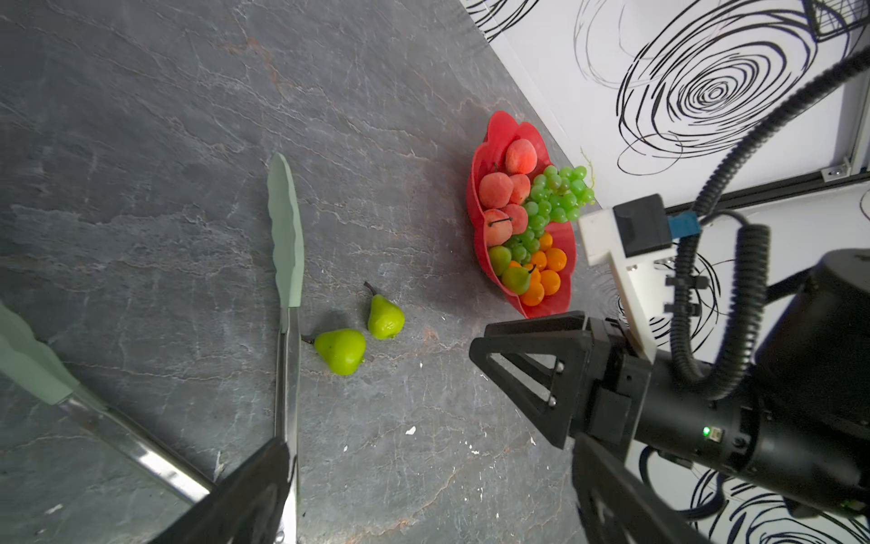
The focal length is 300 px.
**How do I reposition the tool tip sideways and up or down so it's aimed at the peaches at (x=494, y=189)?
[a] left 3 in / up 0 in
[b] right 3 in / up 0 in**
b

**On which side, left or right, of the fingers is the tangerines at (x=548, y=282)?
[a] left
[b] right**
b

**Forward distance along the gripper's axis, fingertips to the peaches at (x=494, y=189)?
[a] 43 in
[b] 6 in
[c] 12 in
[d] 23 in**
c

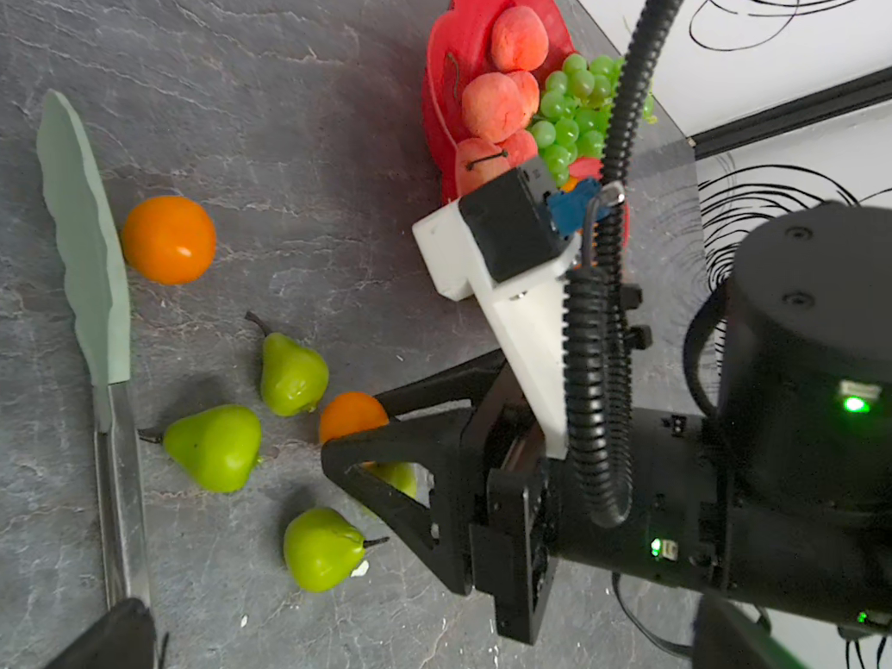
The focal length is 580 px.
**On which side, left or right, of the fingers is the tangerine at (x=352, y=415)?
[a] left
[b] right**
a

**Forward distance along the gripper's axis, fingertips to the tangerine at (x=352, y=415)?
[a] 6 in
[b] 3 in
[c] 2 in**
a

